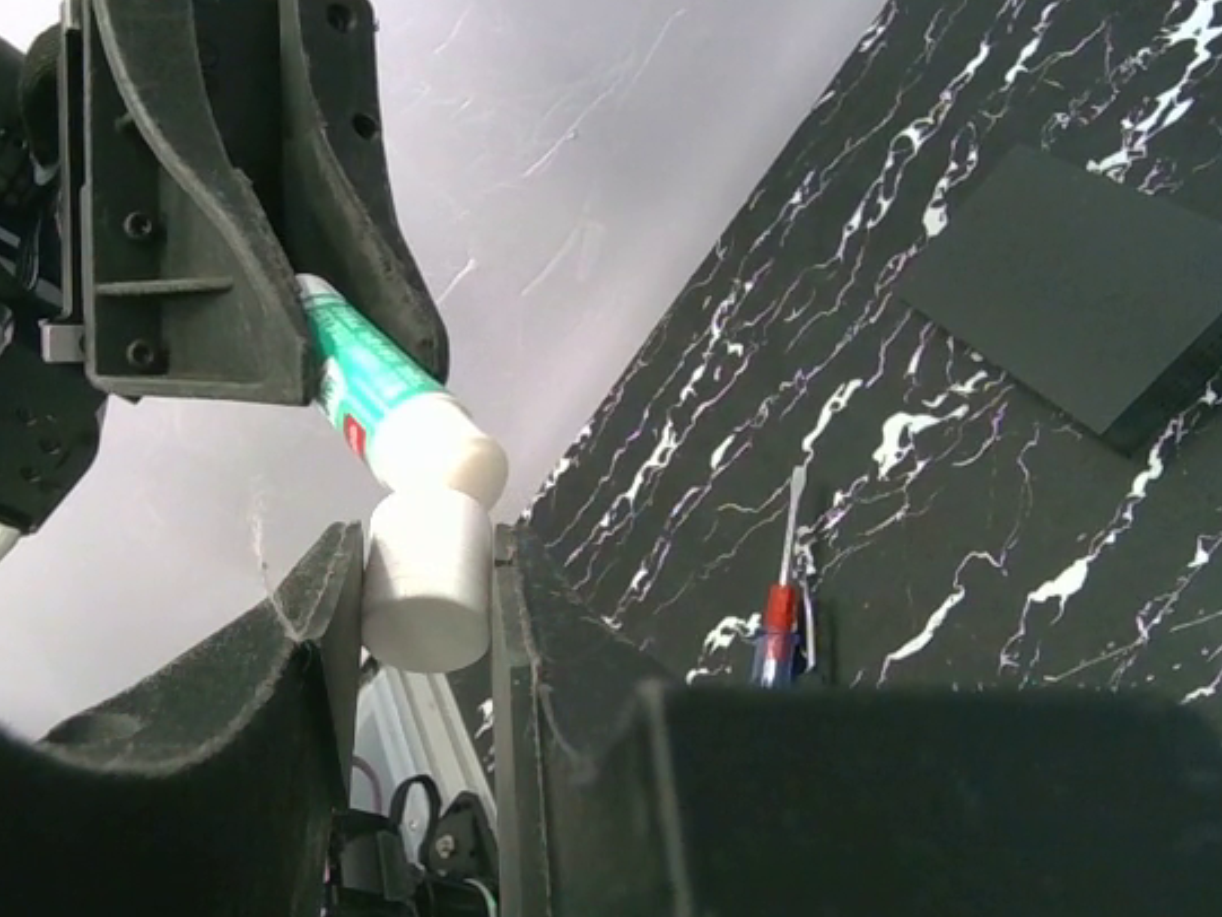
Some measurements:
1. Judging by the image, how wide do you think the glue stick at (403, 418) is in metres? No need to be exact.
0.02
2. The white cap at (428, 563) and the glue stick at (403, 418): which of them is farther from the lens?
glue stick
